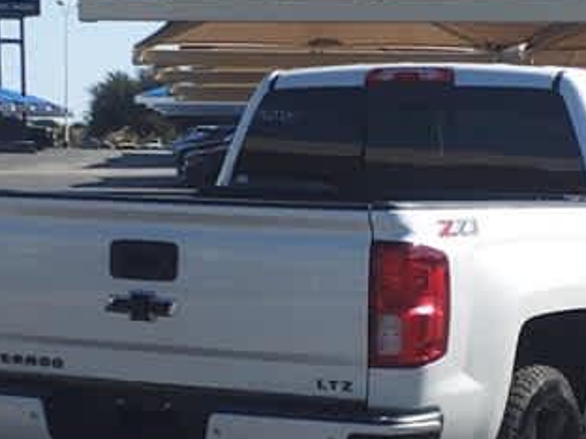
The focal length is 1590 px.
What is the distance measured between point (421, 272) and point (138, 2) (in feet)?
43.9

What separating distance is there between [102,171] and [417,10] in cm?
3797

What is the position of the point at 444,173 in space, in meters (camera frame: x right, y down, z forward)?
(0.66, -0.20, 6.90)

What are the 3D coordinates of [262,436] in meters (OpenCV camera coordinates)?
(-0.10, 0.68, 5.00)

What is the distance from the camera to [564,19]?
18469 mm

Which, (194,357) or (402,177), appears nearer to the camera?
(194,357)

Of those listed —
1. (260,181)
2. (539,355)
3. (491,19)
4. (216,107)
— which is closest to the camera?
(539,355)

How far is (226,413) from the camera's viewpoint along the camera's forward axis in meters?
5.07

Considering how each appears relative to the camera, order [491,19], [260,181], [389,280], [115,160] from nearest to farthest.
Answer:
[389,280] → [260,181] → [491,19] → [115,160]

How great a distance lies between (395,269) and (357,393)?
1.36 ft

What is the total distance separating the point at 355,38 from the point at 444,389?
2106 cm

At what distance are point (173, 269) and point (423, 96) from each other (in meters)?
2.09

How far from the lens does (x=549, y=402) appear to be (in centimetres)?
567

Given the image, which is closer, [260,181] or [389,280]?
[389,280]

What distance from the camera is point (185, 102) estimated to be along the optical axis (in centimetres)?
4833

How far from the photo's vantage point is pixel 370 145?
7032 mm

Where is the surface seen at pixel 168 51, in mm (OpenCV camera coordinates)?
(-2191, -2948, 28258)

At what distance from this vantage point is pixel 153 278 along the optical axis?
17.3 feet

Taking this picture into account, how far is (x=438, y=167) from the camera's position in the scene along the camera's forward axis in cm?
692

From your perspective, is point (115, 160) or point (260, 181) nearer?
point (260, 181)

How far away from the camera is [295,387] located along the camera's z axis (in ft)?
16.6

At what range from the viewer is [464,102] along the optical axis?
22.5 feet

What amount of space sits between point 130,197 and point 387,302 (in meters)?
1.05
